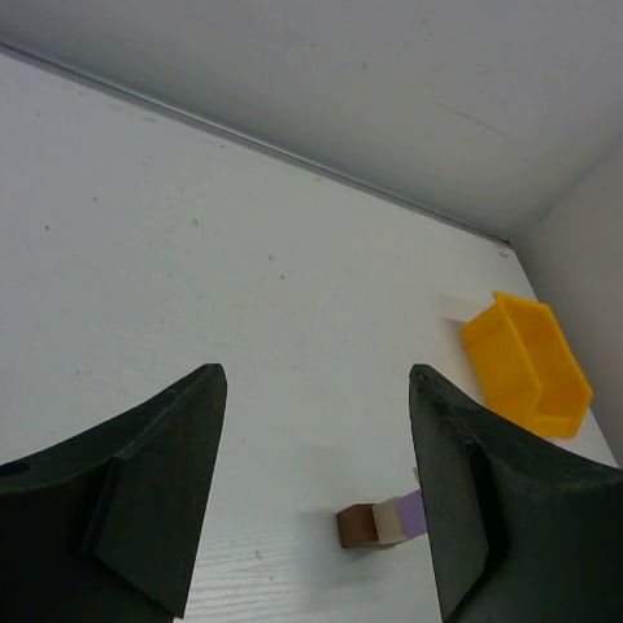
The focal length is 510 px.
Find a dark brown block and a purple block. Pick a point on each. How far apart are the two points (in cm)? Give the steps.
Dark brown block: at (354, 522), depth ≈ 40.0 cm
Purple block: at (410, 505), depth ≈ 39.3 cm
Gap across the image ≈ 4.6 cm
Depth gap = 40.0 − 39.3 = 0.7 cm
Straight-line distance = √(gap across the image² + depth gap²) = √(4.6² + 0.7²) = 4.7 cm
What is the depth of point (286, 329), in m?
0.501
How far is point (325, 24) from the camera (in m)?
0.585
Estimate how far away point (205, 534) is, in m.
0.353
